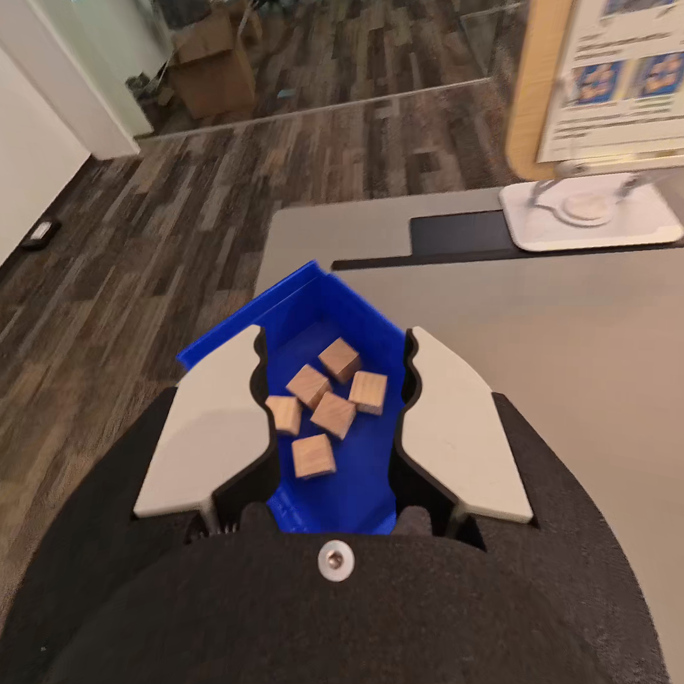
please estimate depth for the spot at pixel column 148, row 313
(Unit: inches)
~62 inches
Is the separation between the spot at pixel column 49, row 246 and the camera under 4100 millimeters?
yes
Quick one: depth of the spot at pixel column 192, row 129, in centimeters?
~265 centimeters
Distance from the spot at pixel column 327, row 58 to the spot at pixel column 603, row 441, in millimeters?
~3872 millimeters
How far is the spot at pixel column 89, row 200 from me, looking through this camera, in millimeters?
~2306 millimeters
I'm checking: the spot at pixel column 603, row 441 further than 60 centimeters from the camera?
no
